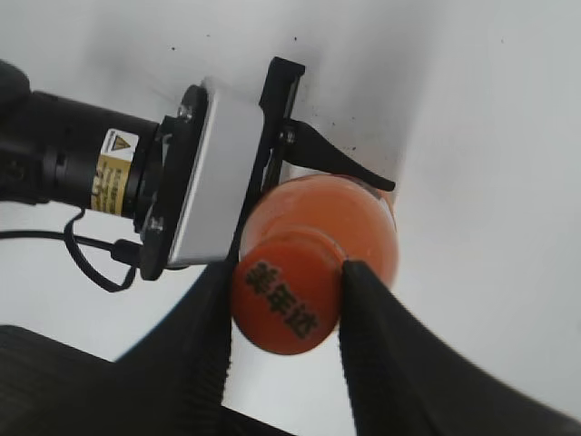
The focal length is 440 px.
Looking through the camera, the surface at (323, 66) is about 35 centimetres away.
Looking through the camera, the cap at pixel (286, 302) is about 11 centimetres away.
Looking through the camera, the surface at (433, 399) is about 6 centimetres away.
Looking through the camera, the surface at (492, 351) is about 34 centimetres away.
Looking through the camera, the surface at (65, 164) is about 22 centimetres away.
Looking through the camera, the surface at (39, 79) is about 38 centimetres away.
